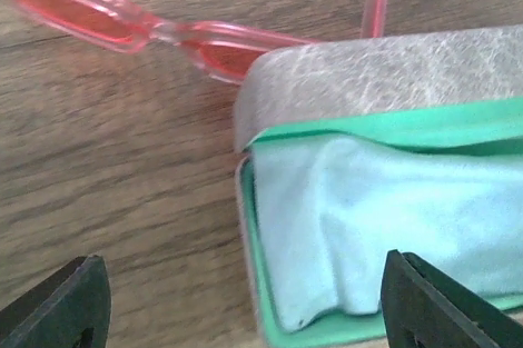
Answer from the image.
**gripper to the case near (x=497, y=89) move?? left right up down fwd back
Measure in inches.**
right 2; up 2; forward 1

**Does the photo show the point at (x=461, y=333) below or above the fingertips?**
below

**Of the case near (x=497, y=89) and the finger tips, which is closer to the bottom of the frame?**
the finger tips

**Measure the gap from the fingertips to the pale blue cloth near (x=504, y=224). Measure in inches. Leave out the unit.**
5

